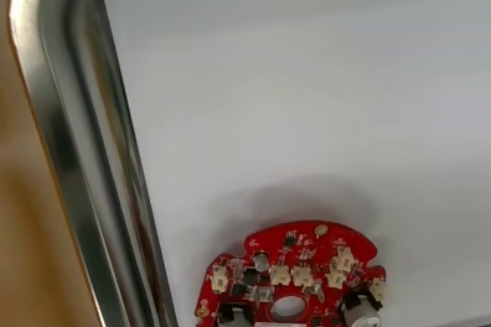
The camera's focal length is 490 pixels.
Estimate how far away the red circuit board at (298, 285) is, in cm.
23.4
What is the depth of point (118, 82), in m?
0.188
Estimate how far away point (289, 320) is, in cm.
24.7
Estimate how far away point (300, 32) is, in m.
0.195
